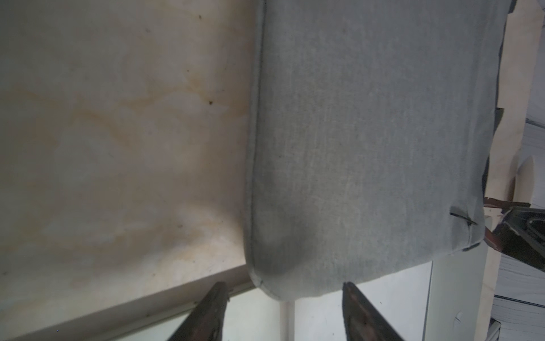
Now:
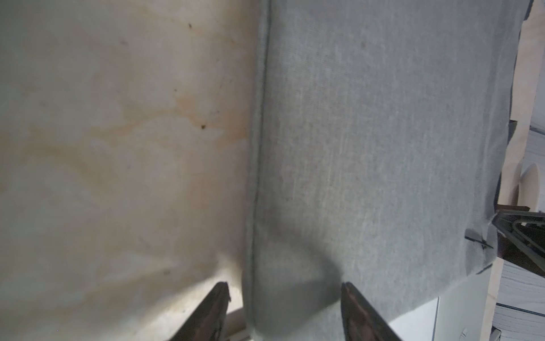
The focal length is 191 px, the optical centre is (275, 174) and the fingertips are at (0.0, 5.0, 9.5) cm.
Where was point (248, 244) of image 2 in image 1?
[248, 195]
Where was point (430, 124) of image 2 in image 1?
[409, 103]
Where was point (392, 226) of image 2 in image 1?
[373, 190]
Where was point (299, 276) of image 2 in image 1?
[291, 225]
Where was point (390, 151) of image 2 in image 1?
[370, 123]
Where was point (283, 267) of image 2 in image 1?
[277, 215]
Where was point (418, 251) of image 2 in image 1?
[401, 217]
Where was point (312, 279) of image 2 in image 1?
[302, 229]
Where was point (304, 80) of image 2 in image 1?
[293, 58]
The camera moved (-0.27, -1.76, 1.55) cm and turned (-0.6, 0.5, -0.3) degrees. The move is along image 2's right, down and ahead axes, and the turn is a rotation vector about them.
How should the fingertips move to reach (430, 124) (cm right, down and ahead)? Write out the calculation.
In image 1: (409, 103)
Lens distortion: small
Without the rotation = (409, 103) rotated by (0.6, -0.5, 0.3) degrees = (407, 102)
Parallax in x = 407 − 430 = -23 px
Pixels from centre = 407 − 275 = 132 px
Depth = (focal length × move right − pixels from centre × move ahead) ÷ parallax = (191 × (-0.27) − 132 × 1.55) ÷ (-23) = (-51.57 − 204.6) ÷ (-23) = -256.17 ÷ (-23) = 11.1 cm
Right of the camera = (x − centre x) × depth ÷ focal length = (430 − 275) × 11.1 ÷ 191 = 9.0 cm
Down from the camera = (y − centre y) × depth ÷ focal length = (124 − 174) × 11.1 ÷ 191 = -2.9 cm
From the fingertips = (right, down, depth) − fingertips = (9.0, -2.9, 11.1) − (0.0, 5.0, 9.5) = (9.0, -7.9, 1.6) cm
Between the fingers? no
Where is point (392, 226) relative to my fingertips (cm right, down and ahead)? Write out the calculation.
In image 1: (373, 190)
Lens distortion: small, but non-square pixels can throw off triangulation
Estimated depth ≈ 11.2 cm
Right of the camera ≈ 6.8 cm
Down from the camera ≈ 2.8 cm
From the fingertips = (right, down, depth) − fingertips = (6.8, 2.8, 11.2) − (0.0, 5.0, 9.5) = (6.8, -2.2, 1.7) cm
Between the fingers? no
